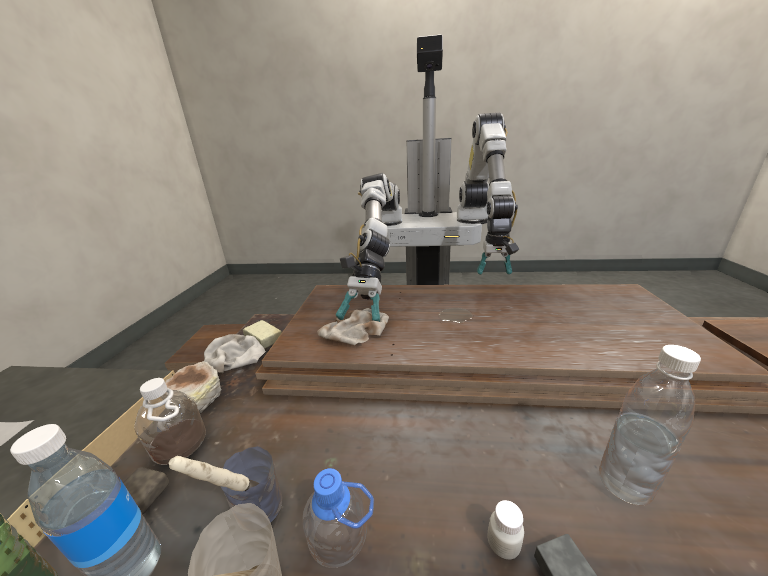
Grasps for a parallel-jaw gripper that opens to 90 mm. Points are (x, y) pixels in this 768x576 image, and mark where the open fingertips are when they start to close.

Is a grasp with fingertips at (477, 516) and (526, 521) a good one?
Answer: Yes

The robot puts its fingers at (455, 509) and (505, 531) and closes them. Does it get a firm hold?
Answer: No

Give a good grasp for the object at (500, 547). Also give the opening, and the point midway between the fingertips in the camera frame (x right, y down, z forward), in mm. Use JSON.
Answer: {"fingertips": [[480, 518], [533, 546]], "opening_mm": 57, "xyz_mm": [137, 276, 352]}

